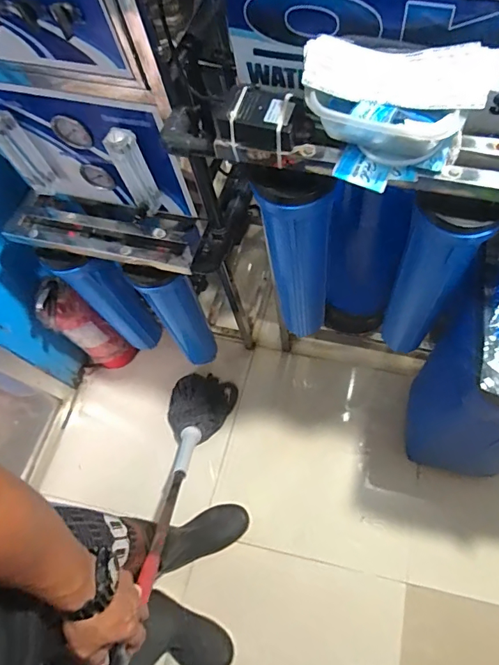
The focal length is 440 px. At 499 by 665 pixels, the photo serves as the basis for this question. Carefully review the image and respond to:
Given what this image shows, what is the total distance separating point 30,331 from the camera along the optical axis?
1.296 meters

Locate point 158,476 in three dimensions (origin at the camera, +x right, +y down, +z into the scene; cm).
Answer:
(-37.9, 62.4, 206.4)

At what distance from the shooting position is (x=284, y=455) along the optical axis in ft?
4.497

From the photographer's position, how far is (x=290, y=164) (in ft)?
1.815

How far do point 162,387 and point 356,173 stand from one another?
1.126 m

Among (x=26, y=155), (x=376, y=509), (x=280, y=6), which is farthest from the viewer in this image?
(x=376, y=509)

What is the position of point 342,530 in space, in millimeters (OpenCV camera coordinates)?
(278, 564, 1281)

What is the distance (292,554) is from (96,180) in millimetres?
1098

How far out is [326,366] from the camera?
4.853 ft

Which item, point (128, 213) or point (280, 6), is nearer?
point (280, 6)

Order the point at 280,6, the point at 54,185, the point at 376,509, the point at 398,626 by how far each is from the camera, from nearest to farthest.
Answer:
the point at 280,6
the point at 54,185
the point at 398,626
the point at 376,509

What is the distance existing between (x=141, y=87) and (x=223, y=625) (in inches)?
50.55

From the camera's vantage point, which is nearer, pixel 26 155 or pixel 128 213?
pixel 26 155

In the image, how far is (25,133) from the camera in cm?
81.0

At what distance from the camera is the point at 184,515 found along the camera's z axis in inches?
51.63

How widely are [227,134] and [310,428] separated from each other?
1038 millimetres

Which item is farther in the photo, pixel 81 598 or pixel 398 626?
pixel 398 626

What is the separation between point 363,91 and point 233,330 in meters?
1.058

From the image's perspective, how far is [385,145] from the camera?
49.3 centimetres

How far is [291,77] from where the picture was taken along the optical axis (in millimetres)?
568

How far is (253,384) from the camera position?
147.4 cm

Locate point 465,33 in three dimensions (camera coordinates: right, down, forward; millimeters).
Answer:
(244, -337, 444)

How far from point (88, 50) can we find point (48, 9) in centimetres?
6.0
